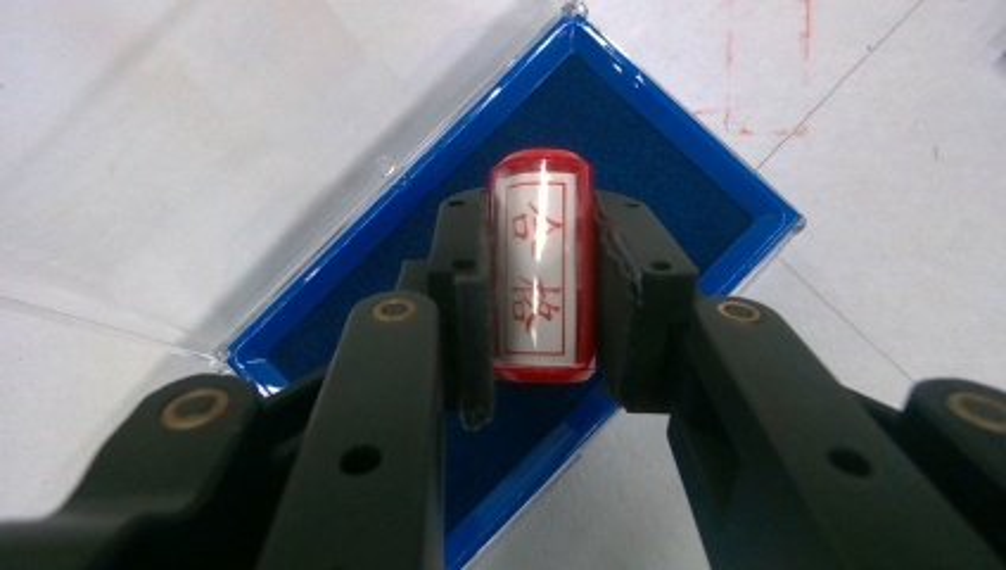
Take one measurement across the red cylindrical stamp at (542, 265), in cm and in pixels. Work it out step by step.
Real size ≈ 4.7 cm
Opposite edges: (542, 150), (542, 381)
Apparent size = 381 - 150 = 231 px
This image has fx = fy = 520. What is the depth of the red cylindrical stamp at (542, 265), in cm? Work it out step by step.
Depth = focal length × real size / apparent size = 520 × 4.7 / 231 = 10.6 cm
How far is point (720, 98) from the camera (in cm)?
15.1
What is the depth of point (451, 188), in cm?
14.0
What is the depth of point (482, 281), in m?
0.084
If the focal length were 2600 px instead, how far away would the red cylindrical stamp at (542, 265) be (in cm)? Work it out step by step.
Depth = focal length × real size / apparent size = 2600 × 4.7 / 231 = 52.9 cm
